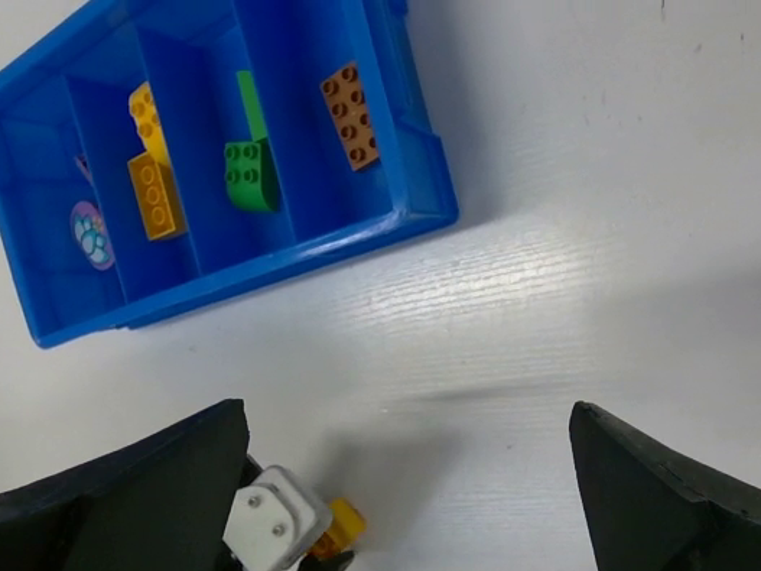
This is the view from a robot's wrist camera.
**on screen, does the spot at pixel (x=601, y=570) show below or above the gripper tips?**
Below

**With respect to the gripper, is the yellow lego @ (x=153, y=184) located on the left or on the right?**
Left

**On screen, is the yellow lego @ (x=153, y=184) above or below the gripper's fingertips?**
Above

